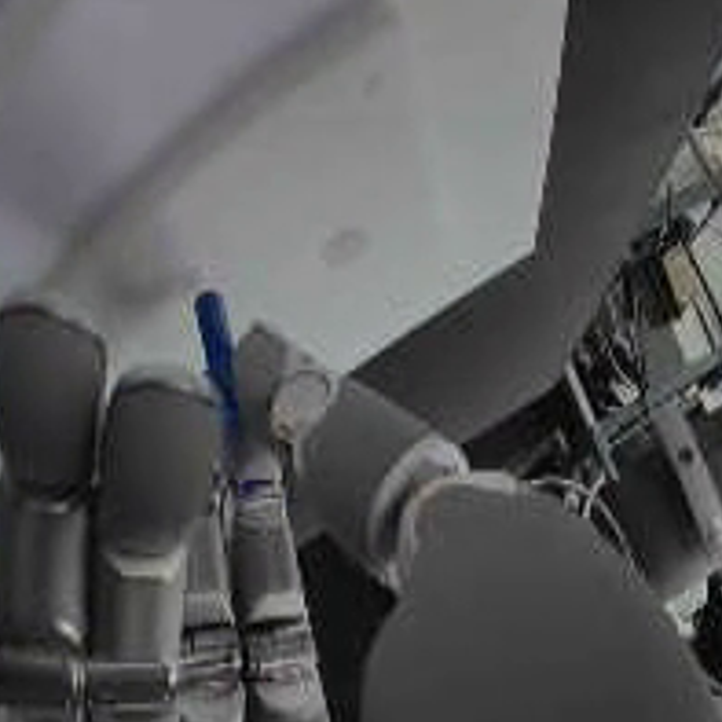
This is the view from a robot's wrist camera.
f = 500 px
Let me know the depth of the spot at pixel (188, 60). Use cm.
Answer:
9.3
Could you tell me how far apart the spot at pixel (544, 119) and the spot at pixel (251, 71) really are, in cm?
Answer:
10.9
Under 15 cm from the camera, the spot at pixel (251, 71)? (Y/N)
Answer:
Y.
